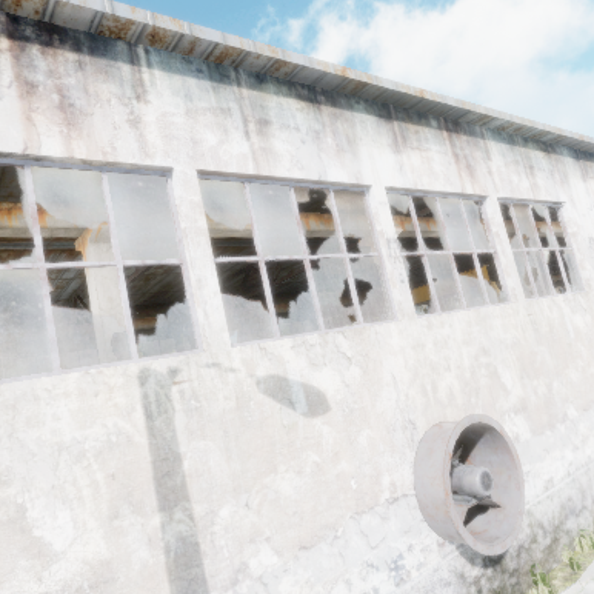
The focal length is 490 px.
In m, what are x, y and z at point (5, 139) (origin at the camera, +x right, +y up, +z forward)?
(-3.39, 1.83, 5.59)

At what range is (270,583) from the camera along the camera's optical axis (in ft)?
20.4

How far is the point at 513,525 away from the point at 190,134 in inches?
325

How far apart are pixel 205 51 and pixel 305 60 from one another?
6.06 ft

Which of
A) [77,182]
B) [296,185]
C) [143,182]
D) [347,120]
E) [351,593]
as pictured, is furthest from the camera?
[143,182]

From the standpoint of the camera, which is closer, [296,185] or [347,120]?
[296,185]

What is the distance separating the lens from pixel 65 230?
8694mm

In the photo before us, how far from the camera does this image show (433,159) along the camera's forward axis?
11030mm

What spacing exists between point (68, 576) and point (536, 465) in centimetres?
929

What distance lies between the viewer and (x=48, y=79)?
6093 mm

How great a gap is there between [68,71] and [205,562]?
6.39 meters

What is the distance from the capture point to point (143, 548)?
5.38 metres

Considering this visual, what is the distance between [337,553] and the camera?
695 cm

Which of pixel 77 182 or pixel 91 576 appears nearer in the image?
pixel 91 576

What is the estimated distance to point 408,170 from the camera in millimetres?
10363

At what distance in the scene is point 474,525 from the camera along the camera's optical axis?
889 centimetres

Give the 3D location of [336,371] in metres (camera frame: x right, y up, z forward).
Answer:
(0.60, -1.19, 7.79)

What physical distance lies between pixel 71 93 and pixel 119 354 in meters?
4.55

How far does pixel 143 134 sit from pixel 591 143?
585 inches

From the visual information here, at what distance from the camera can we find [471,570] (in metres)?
8.54

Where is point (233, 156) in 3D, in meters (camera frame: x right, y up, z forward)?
(-1.00, 2.16, 7.61)

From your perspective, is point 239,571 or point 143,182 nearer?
point 239,571

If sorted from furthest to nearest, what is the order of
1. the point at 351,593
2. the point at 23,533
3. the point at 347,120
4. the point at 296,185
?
the point at 347,120 → the point at 296,185 → the point at 351,593 → the point at 23,533
